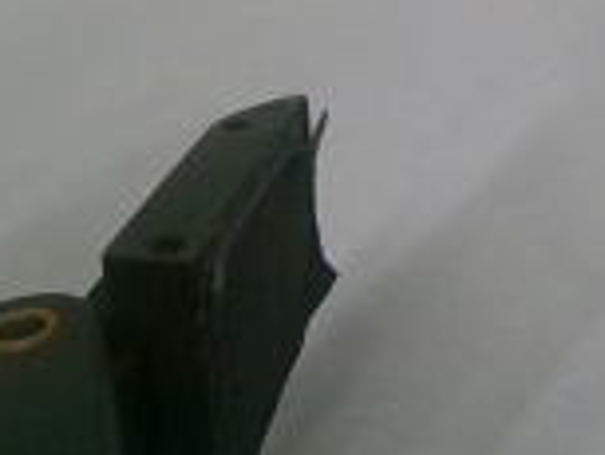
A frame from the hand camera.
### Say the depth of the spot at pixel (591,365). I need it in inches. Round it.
5 inches

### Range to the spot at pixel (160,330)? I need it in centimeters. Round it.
7 centimeters

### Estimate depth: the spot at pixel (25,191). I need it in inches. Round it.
5 inches

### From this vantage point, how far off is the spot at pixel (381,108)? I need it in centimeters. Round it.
15 centimeters

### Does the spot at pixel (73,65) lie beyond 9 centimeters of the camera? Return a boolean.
true

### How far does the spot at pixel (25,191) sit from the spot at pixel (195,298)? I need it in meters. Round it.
0.08 meters

